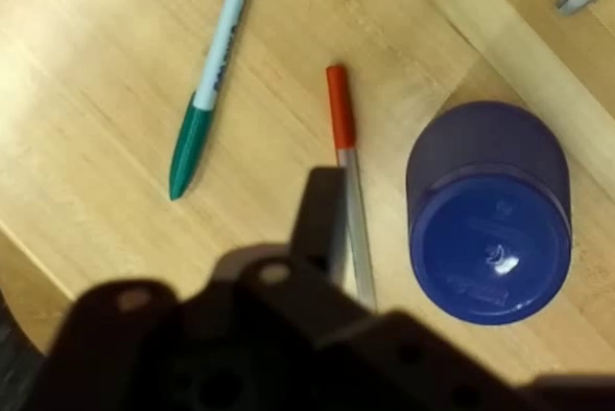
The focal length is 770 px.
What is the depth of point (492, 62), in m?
0.377
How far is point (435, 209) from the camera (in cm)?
27.0
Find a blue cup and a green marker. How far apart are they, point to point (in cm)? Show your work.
Blue cup: at (489, 176), depth ≈ 27.0 cm
Green marker: at (196, 121), depth ≈ 38.7 cm
Gap in the image plane ≈ 13.8 cm
Depth gap = 38.7 − 27.0 = 11.7 cm
Total distance = √(gap in the image plane² + depth gap²) = √(13.8² + 11.7²) = 18.1 cm
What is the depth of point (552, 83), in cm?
37.7
